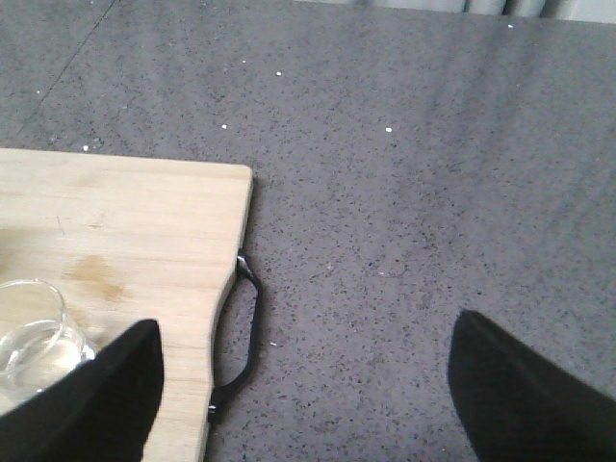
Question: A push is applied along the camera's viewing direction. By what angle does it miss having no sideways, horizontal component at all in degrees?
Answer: 39

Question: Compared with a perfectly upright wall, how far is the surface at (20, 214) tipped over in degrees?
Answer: 89

